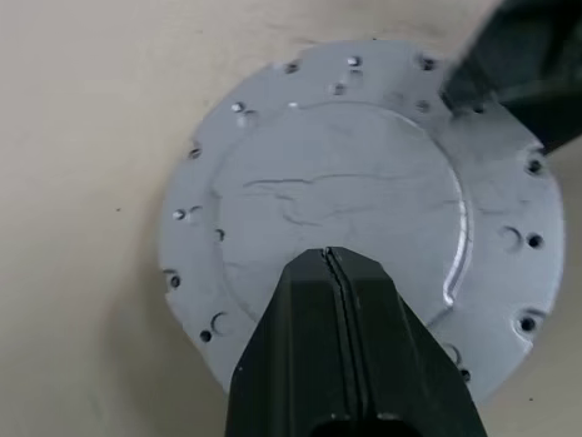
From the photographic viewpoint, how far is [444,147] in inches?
4.53

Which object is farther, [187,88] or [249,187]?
[187,88]

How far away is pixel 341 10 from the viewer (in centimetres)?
19.1

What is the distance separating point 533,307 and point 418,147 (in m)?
0.043

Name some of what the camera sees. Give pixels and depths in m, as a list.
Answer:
- lid (346, 195): 0.115 m

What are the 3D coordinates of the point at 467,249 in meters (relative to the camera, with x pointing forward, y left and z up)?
(0.107, -0.038, -0.007)

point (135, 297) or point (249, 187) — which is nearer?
point (249, 187)

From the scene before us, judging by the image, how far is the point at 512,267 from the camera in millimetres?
104

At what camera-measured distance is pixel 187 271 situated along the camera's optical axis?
114mm

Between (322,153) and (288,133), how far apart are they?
0.035 feet

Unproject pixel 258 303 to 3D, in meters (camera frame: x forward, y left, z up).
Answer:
(0.108, 0.007, -0.019)

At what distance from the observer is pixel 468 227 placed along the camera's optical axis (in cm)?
10.8

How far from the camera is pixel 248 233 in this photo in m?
0.115

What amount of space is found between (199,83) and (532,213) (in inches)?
4.77

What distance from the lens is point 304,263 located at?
9.2 centimetres

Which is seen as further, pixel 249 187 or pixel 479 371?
pixel 249 187

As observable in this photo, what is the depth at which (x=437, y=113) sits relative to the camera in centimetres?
11.8

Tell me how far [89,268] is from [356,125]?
0.089 m
